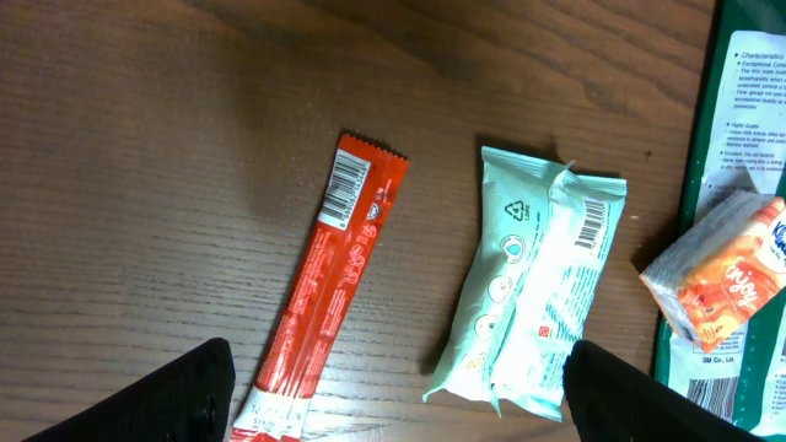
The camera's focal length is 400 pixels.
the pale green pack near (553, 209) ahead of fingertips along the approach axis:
3.8in.
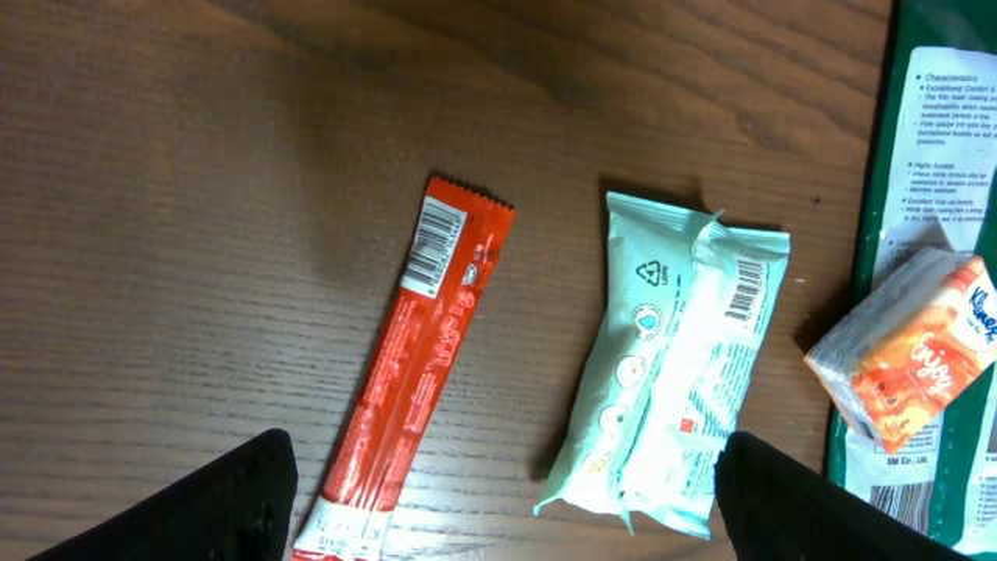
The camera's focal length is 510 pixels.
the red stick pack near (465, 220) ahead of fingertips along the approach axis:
4.0in.
